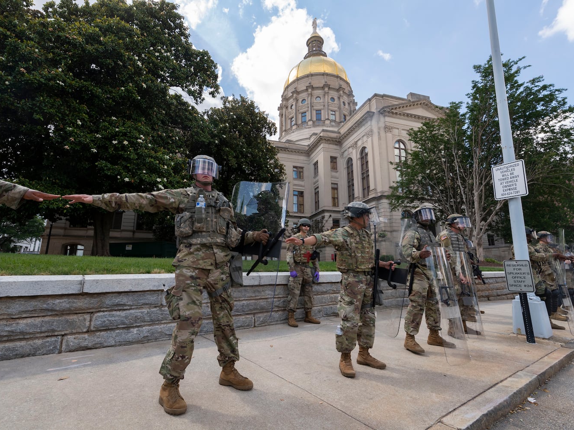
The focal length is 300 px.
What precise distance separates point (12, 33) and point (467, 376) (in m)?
17.3

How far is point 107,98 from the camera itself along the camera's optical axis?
12.6m

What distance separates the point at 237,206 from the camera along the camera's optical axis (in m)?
3.95

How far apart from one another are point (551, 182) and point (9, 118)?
27.1 m

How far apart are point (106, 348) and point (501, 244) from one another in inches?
1827

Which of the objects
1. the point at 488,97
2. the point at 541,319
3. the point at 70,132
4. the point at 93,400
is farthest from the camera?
the point at 488,97

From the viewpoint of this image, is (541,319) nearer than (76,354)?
No

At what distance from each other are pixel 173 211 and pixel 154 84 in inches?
503

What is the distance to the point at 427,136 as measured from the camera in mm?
21260

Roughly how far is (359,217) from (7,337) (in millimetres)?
4677

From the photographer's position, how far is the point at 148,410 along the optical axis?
254 centimetres

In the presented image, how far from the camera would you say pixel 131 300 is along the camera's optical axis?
4342 mm

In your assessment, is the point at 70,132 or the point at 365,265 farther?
the point at 70,132

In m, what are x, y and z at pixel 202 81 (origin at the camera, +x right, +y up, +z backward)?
(-4.76, 7.53, -16.64)

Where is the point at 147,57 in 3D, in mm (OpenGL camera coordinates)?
(-6416, 7221, -13460)

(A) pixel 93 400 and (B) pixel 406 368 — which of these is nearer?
(A) pixel 93 400

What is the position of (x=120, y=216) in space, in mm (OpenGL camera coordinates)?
(-17640, -156, -31071)

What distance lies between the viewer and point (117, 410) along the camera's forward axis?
2.48 meters

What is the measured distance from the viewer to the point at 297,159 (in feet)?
152

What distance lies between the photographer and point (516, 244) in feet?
19.8

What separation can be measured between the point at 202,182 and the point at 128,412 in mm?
2251

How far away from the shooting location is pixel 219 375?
3.43 m

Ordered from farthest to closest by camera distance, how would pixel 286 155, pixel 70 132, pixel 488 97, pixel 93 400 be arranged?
pixel 286 155
pixel 488 97
pixel 70 132
pixel 93 400
